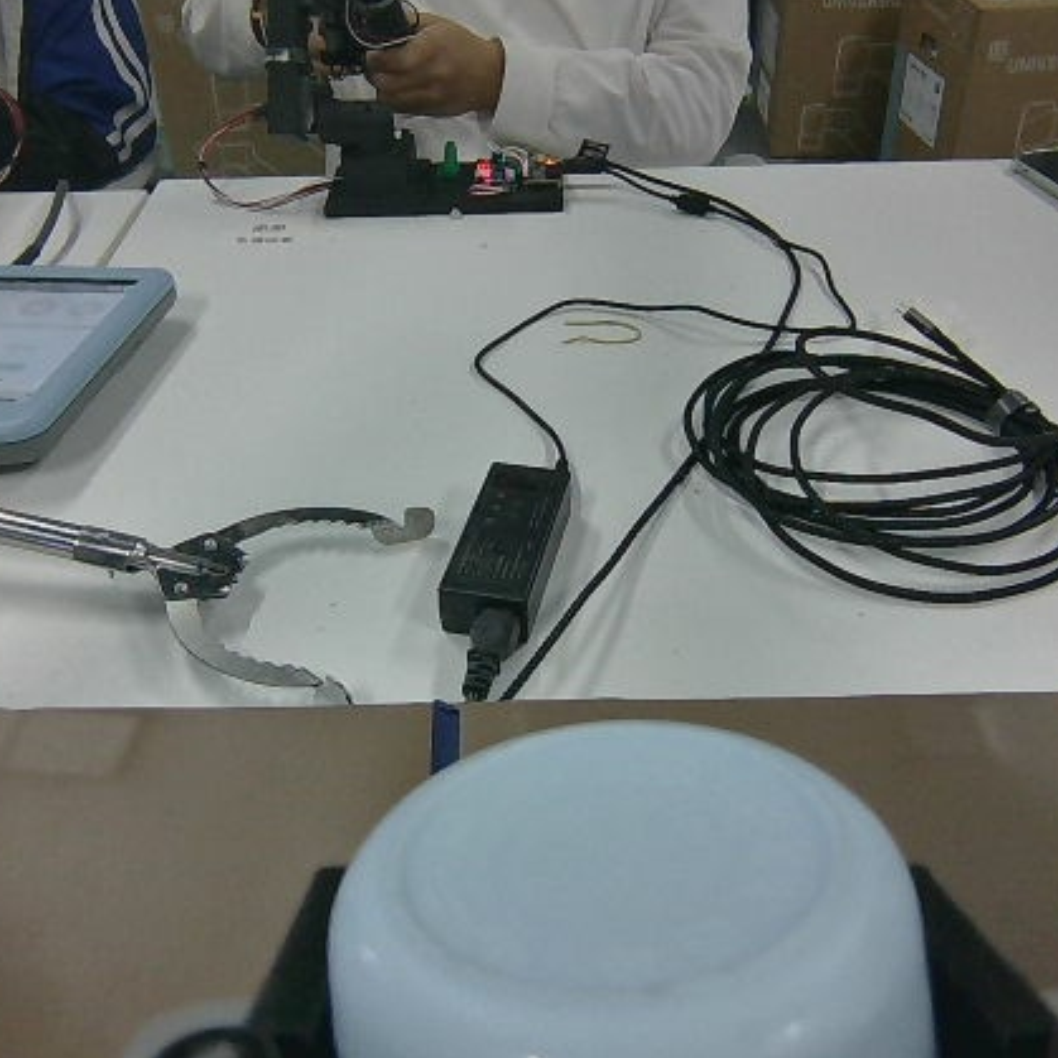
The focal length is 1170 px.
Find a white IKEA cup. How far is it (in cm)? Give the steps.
Pixel: (619, 912)
Endpoints: (334, 912), (917, 912)
Size in pixels = 917 - 334 = 583 px
Actual size: about 5.8 cm
Distance = focal length * actual size / size in pixels = 1170 * 5.8 / 583 = 11.6 cm
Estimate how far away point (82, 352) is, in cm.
73.0
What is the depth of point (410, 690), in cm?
54.9
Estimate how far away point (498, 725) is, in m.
0.430
